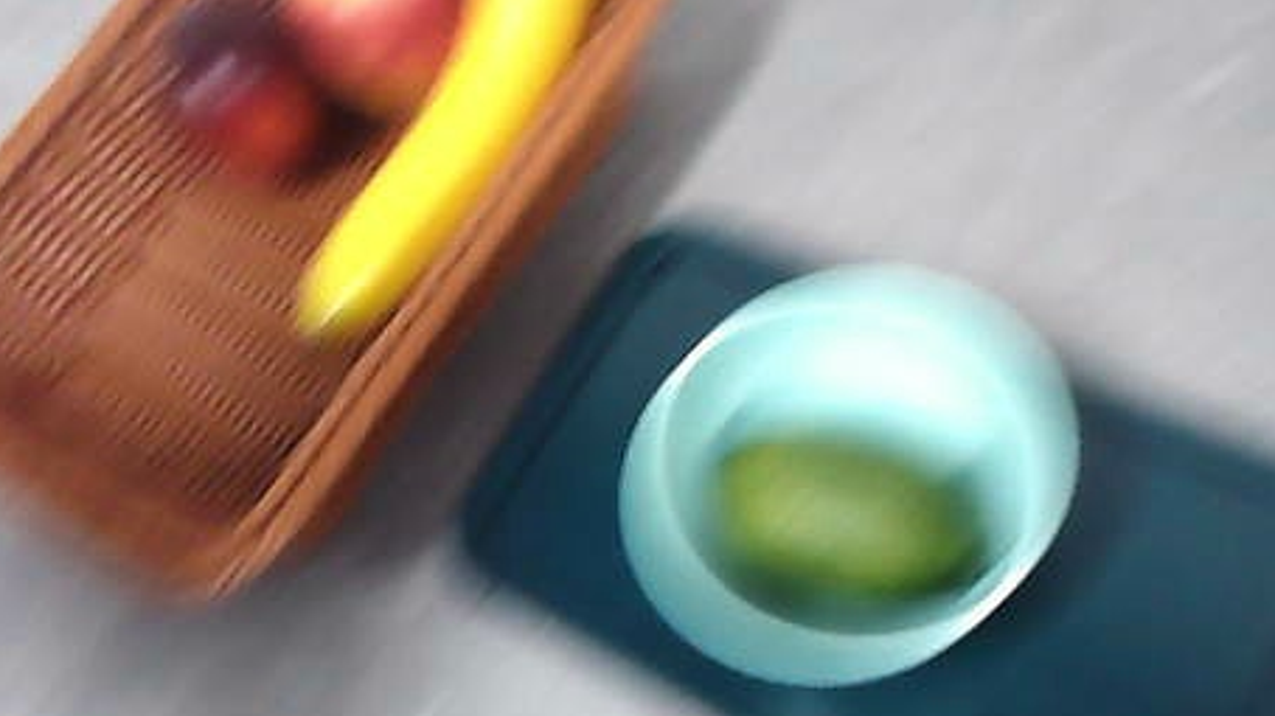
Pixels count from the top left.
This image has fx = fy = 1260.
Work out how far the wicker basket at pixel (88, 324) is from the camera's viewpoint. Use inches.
19.0 in from the camera.
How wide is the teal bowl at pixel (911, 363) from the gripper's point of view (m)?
Around 0.117 m across.
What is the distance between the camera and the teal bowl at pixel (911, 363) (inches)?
It's roughly 15.3 in from the lens.
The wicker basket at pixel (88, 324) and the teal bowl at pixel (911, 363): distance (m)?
roughly 0.314 m
